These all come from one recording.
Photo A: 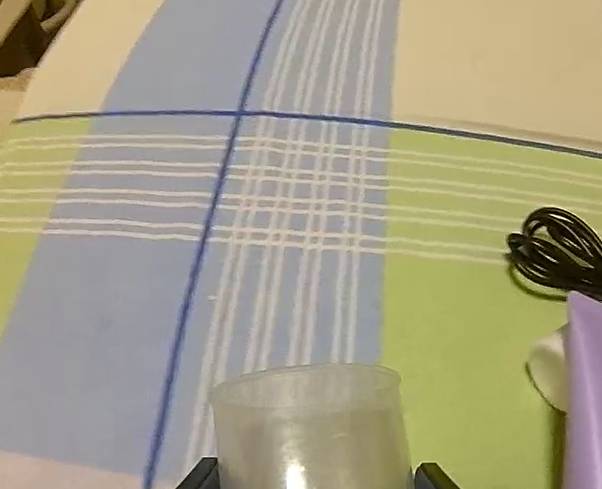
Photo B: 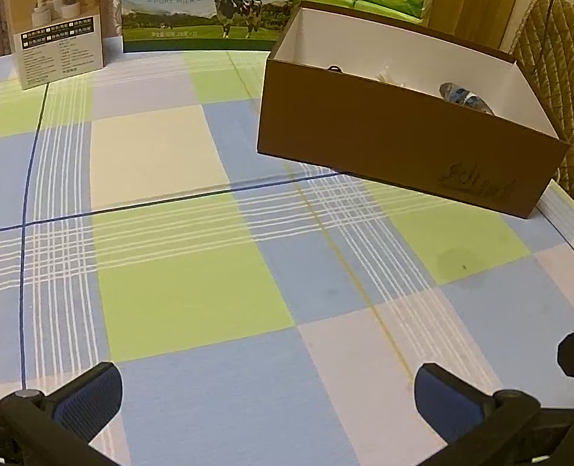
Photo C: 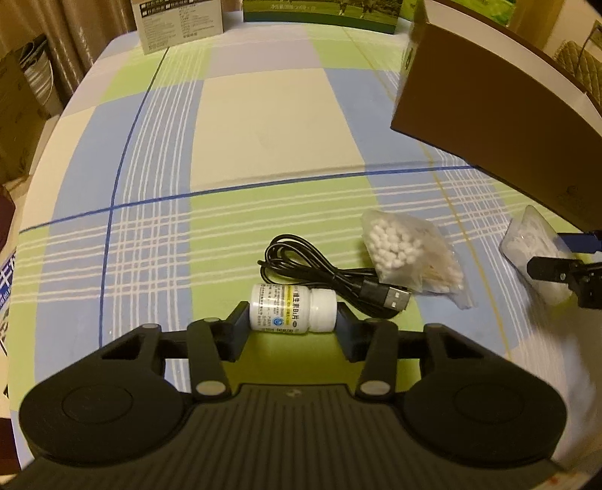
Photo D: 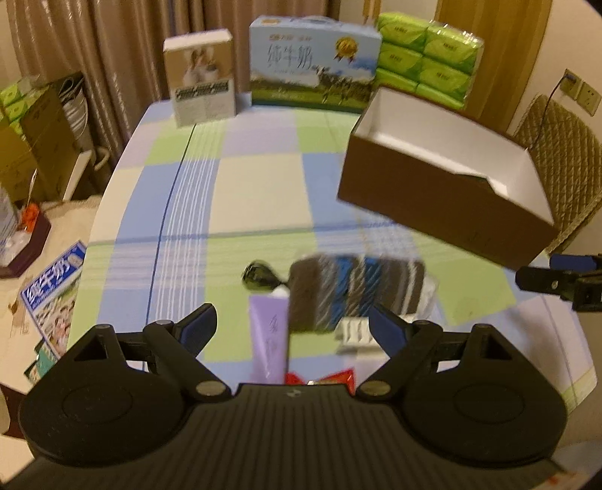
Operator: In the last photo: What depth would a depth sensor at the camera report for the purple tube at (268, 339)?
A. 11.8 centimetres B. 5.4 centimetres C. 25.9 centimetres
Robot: C
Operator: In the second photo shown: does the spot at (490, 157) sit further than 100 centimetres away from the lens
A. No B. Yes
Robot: A
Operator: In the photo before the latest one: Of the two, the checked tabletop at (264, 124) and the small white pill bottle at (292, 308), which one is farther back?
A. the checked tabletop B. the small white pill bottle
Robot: A
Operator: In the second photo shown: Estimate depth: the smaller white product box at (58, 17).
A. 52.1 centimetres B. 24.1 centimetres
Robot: A
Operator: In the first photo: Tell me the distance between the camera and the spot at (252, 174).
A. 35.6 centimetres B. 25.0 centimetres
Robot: B
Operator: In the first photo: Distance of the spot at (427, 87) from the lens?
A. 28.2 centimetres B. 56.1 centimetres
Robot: A
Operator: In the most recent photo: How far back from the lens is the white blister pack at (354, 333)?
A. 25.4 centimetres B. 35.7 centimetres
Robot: A
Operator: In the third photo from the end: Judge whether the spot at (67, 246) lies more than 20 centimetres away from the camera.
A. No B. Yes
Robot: B
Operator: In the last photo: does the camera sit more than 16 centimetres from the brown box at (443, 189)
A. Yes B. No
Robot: A
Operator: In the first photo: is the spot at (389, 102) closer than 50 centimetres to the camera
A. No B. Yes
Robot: B
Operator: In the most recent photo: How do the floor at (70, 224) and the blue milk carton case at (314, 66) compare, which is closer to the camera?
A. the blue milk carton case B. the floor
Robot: A
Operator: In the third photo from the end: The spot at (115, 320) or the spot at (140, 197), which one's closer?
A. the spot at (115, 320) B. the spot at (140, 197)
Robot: A
